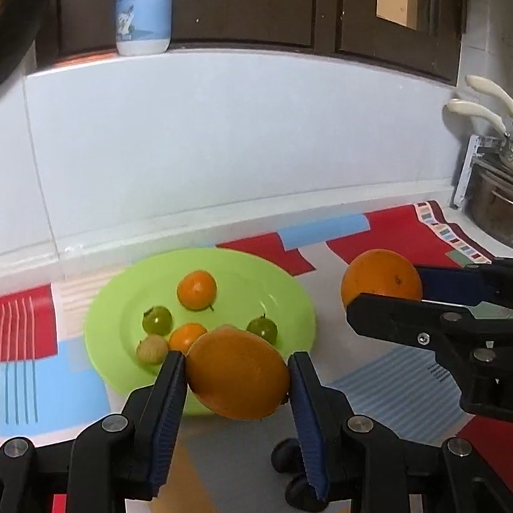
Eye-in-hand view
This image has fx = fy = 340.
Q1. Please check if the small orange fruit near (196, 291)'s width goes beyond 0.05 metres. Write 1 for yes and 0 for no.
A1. 0

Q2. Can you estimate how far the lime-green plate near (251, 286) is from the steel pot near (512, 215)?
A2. About 0.503 metres.

